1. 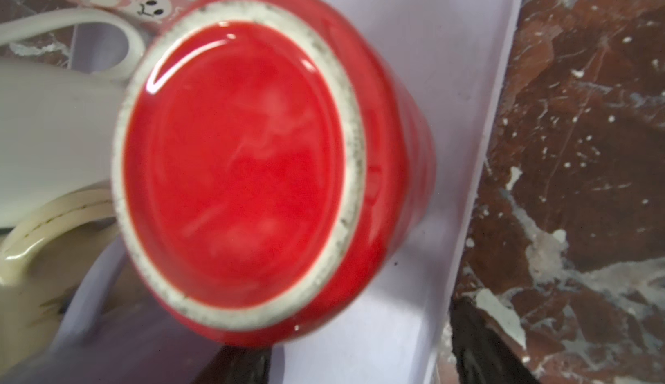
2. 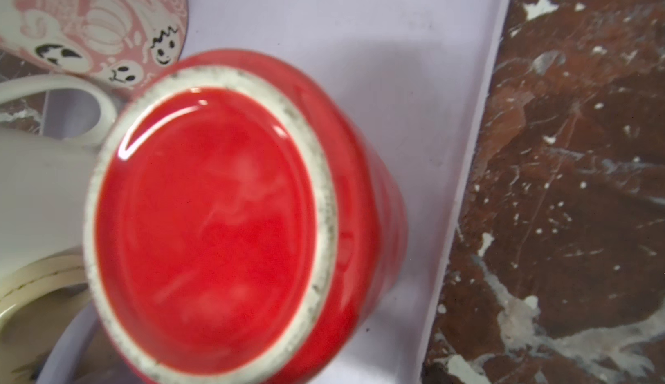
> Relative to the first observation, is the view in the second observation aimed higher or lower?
Higher.
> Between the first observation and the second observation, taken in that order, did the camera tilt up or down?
Up.
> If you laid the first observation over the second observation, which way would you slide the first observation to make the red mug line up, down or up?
Down.
